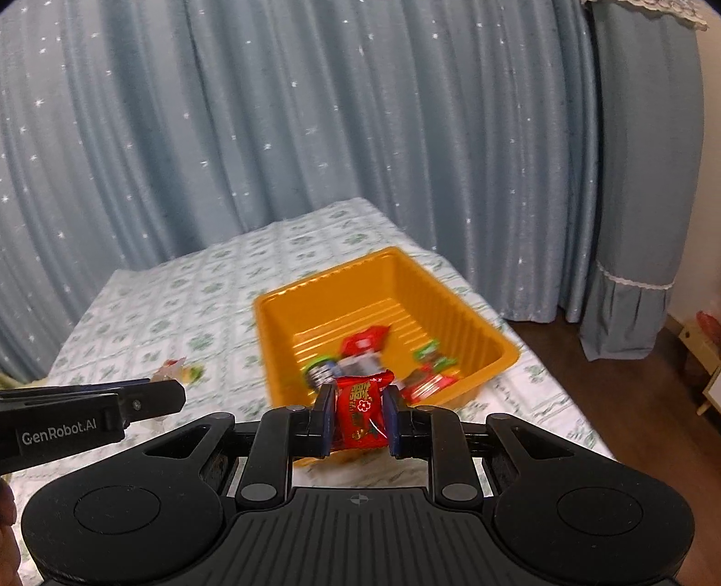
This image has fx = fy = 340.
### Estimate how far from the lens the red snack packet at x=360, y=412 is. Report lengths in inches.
5.0 in

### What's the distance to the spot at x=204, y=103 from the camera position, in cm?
72.1 cm

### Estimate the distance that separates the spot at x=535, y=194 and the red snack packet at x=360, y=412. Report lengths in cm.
126.7 cm

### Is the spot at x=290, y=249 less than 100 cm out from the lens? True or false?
True

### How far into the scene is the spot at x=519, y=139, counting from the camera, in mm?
1040 mm

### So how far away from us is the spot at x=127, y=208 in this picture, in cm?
80.5 cm

